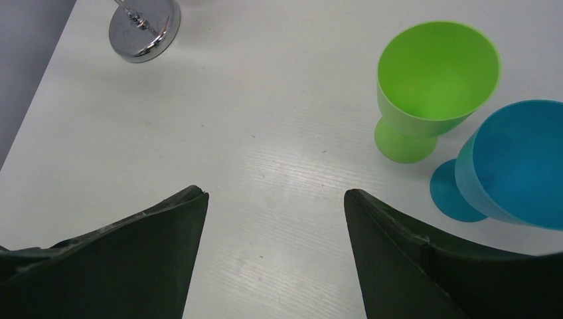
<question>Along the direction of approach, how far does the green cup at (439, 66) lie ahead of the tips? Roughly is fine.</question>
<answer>14 centimeters.</answer>
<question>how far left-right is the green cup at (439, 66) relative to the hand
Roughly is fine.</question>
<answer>14 centimeters to the right.</answer>
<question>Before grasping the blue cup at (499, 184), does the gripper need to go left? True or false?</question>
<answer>False.</answer>
